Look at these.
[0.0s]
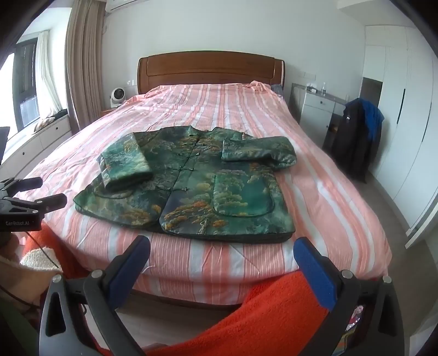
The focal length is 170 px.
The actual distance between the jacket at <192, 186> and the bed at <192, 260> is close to 7.3 inches.
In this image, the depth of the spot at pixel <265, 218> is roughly 13.8 inches.
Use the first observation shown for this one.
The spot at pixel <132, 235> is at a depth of 12.5 inches.
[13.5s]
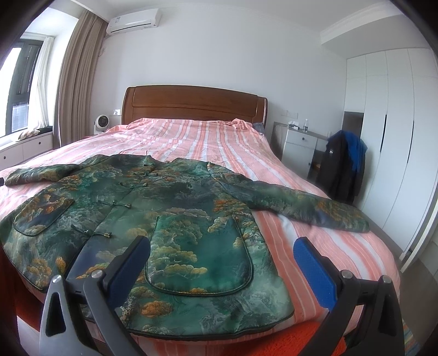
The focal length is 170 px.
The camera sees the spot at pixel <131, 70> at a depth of 65.5 inches.
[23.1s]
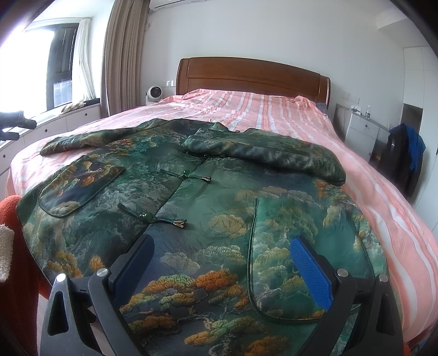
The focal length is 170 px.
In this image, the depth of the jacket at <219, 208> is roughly 7.4 inches.
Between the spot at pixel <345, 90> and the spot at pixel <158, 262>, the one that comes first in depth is the spot at pixel <158, 262>.
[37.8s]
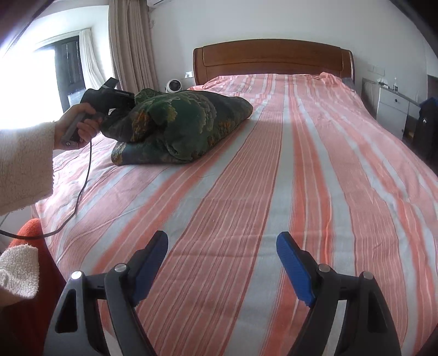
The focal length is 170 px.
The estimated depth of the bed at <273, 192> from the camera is 8.1 inches.
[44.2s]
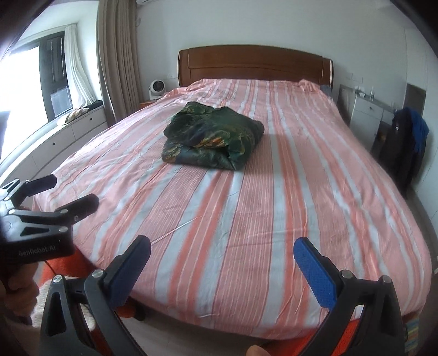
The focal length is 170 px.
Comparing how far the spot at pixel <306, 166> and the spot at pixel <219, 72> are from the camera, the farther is the spot at pixel <219, 72>.
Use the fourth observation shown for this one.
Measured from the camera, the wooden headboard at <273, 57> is 51.0 inches away.
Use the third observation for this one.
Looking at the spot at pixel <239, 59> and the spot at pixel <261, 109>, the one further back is the spot at pixel <239, 59>.
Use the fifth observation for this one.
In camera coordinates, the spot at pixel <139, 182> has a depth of 16.7 inches.
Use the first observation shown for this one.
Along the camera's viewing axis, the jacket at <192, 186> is 16.5 inches out.
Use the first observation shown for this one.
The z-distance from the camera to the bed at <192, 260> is 12.2 inches.
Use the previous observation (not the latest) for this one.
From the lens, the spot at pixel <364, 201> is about 6.5 inches away.
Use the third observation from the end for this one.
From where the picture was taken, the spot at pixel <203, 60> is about 62.7 inches away.
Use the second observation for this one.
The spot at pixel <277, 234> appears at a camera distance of 12.6 inches.
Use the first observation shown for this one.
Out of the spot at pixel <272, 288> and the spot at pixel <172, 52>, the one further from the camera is the spot at pixel <172, 52>.
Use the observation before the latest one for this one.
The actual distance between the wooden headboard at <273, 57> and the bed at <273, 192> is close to 71.4 inches.
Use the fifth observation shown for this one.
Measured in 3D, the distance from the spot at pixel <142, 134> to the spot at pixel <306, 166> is 27.5 inches.
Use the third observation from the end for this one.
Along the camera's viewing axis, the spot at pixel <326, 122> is 50.8 inches out.
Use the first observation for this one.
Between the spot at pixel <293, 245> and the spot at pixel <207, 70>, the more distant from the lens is the spot at pixel <207, 70>.
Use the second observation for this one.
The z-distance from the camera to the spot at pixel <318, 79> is 74.2 inches.
